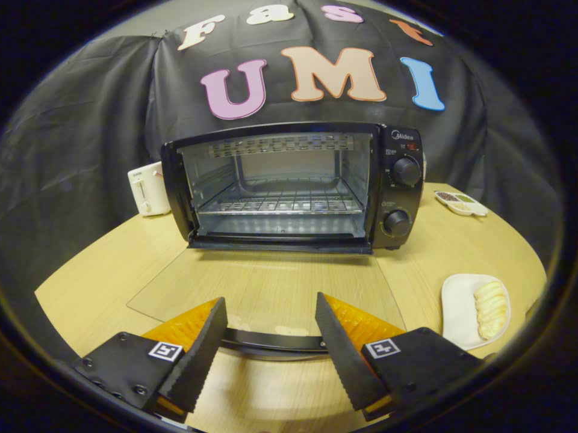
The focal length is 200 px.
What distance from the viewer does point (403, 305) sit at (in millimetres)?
181

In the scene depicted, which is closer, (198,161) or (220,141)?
(220,141)

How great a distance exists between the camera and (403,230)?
9.39 inches

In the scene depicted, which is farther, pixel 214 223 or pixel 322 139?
pixel 214 223

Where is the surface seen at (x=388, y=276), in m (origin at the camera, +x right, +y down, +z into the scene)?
(0.136, 0.091, 0.232)

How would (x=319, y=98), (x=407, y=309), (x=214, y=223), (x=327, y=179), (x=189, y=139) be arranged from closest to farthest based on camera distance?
(x=407, y=309)
(x=189, y=139)
(x=214, y=223)
(x=327, y=179)
(x=319, y=98)

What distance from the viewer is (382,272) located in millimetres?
240

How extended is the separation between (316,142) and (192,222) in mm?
228

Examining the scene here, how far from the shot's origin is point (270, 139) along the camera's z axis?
239mm

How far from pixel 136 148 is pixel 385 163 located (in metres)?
1.04

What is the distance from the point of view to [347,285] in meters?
0.22

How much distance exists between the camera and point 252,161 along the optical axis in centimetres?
45.4

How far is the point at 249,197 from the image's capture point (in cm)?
42.9

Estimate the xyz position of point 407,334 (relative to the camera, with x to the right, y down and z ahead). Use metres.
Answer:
(0.060, 0.065, 0.066)

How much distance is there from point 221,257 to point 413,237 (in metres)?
0.34

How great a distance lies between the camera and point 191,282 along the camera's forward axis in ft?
0.76

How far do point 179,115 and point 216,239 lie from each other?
0.81 meters

